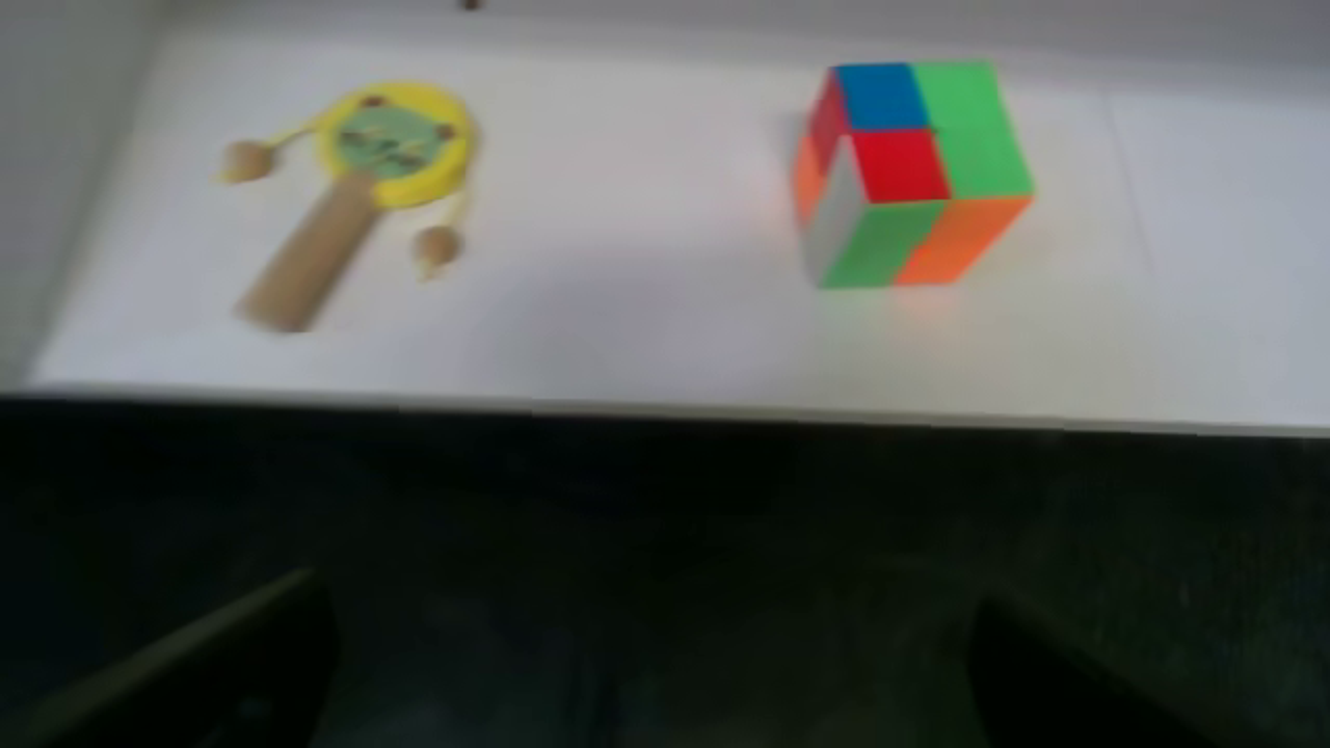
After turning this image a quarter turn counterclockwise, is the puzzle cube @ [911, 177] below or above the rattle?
above
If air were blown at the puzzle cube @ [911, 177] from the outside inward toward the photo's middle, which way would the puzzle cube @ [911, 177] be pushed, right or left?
left
